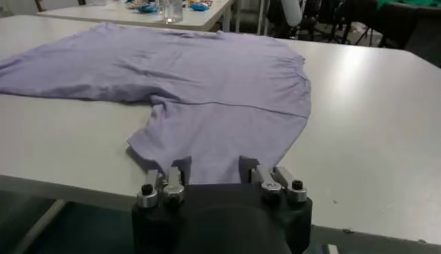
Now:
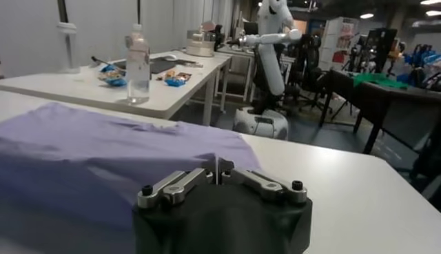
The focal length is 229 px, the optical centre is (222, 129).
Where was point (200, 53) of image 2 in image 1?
out of view
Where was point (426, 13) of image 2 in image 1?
out of view
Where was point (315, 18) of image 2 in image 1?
out of view
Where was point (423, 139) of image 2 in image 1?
out of view
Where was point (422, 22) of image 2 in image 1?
out of view
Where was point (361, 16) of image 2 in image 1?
out of view
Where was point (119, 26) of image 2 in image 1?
out of view
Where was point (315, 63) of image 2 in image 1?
out of view
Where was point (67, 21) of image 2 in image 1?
out of view
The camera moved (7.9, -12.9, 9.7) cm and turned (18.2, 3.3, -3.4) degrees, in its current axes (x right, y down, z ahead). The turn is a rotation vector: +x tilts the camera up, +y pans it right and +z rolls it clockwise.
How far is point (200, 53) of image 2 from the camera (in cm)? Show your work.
Match in image 1: out of view, so can't triangulate
Estimated depth ≈ 216.0 cm
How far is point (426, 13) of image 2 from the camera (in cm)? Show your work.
Match in image 1: out of view, so can't triangulate
Estimated depth ≈ 560.9 cm
